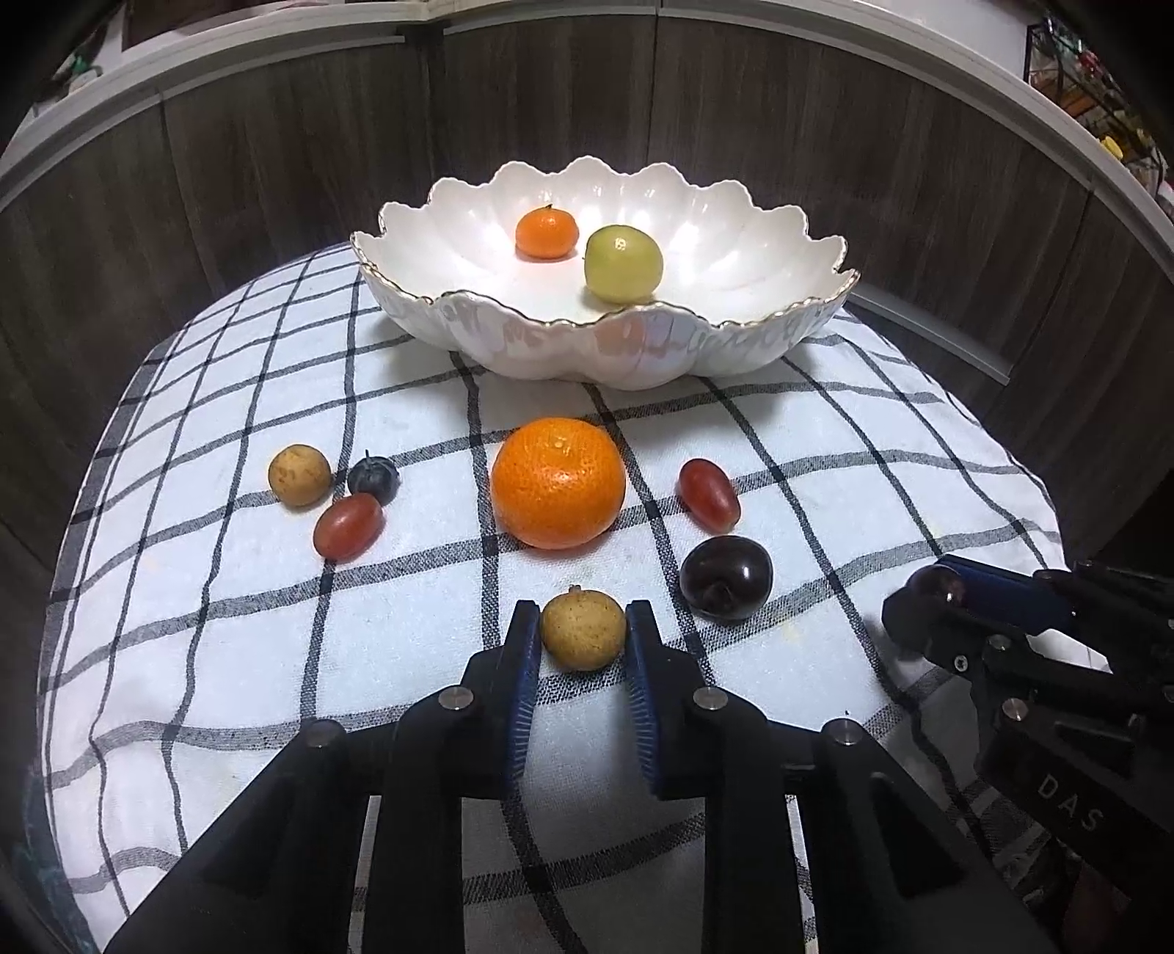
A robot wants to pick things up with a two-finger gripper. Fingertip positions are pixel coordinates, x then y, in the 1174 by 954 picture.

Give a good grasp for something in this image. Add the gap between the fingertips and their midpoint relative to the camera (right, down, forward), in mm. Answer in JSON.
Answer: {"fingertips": [[257, 522], [353, 451]], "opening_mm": 52, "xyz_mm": [-114, -5, 162]}

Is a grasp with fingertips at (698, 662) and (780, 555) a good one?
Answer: Yes

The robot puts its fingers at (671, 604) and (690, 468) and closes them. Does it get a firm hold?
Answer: No

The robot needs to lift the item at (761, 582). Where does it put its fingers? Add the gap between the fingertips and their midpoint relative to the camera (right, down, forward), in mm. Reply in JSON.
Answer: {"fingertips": [[718, 677], [731, 519]], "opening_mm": 58, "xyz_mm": [47, 29, 137]}

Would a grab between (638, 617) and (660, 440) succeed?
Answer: No

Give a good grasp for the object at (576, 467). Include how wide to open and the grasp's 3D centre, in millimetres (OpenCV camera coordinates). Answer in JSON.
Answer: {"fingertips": [[466, 508], [654, 502]], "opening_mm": 65, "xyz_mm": [-7, 2, 154]}

